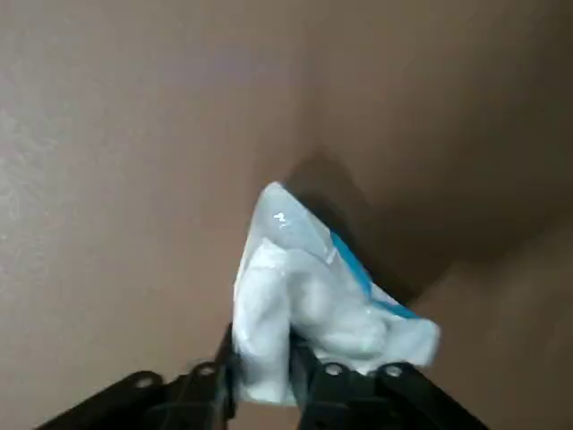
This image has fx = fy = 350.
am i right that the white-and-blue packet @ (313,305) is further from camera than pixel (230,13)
Yes

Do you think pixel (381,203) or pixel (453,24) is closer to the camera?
Pixel (453,24)

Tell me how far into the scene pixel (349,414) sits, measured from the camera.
8.4 cm

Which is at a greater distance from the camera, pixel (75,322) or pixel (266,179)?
Pixel (75,322)

